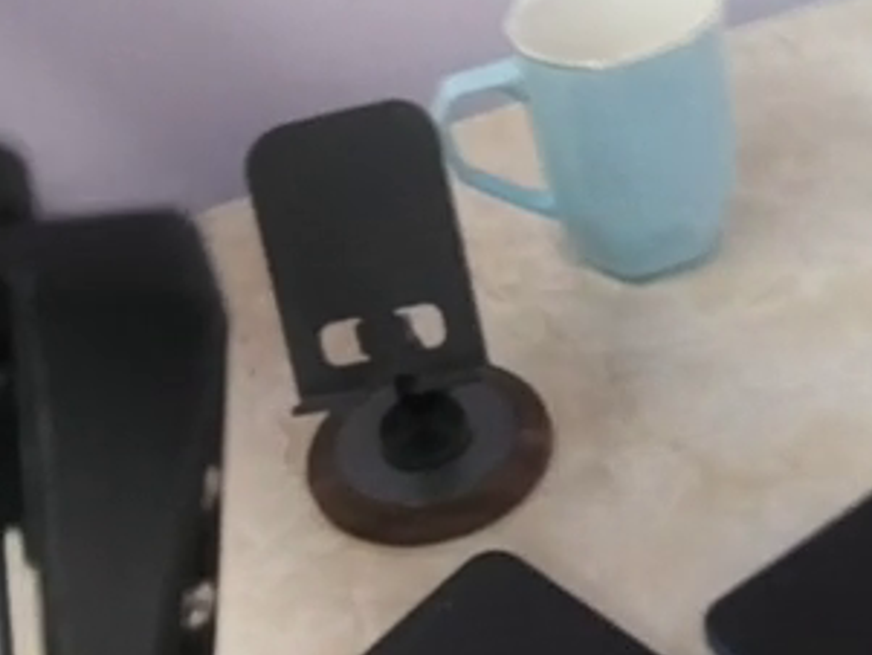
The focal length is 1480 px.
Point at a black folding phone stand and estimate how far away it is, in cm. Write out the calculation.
Position in the image: (433, 441)
Edge pixels: (360, 109), (447, 538)
Size in pixels = sqrt((447 - 360)^2 + (538 - 109)^2) = 438 px
Real size ≈ 15.4 cm
Distance from the camera = focal length * real size / size in pixels = 1480 * 15.4 / 438 = 52.0 cm
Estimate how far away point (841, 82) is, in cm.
66.4
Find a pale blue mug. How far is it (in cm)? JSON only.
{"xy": [612, 71], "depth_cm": 51.7}
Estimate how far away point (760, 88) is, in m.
0.677
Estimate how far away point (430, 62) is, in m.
0.754
